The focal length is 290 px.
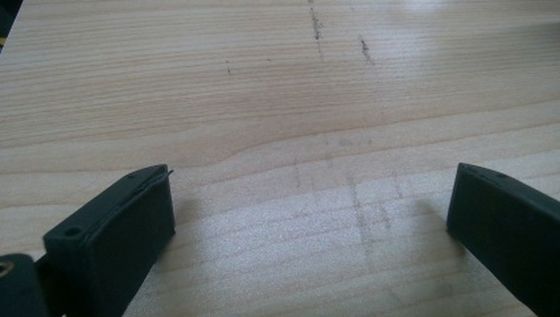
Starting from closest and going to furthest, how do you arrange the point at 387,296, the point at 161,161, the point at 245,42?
the point at 387,296
the point at 161,161
the point at 245,42

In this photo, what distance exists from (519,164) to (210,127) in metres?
0.128

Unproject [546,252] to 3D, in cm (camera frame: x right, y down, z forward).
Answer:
(5.8, 2.1, 6.2)

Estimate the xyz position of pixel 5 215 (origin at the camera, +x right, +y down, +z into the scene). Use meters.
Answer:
(-0.103, 0.021, 0.107)

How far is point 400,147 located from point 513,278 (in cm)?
6.2

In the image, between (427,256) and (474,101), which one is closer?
(427,256)

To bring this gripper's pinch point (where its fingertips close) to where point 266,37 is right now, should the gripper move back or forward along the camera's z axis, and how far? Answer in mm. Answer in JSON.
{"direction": "forward", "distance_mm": 30}

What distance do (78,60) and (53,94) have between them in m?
0.021

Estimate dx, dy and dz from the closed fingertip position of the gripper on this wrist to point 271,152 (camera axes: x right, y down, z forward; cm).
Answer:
(-1.3, -1.0, 0.4)

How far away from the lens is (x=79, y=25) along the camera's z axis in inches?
5.78

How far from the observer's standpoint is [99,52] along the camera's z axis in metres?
0.140

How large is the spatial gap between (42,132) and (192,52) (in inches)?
2.90

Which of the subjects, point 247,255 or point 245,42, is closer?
point 247,255

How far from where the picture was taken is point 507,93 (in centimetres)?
12.9

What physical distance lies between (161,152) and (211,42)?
6.2 cm

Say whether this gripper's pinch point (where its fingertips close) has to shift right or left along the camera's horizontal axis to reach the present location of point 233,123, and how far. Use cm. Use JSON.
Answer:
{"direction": "left", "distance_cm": 3.0}

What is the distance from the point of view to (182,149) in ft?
0.387

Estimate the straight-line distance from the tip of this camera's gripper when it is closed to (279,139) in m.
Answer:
0.020

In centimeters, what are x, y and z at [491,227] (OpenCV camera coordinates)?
(5.2, 1.7, 6.9)

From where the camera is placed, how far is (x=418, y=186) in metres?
0.111

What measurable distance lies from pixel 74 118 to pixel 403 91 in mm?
147

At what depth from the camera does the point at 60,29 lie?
0.478ft

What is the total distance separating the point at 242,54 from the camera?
0.456 feet

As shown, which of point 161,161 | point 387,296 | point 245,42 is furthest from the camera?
point 245,42

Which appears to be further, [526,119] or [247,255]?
[526,119]

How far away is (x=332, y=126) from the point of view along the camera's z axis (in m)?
0.123

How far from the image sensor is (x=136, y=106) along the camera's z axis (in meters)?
0.127
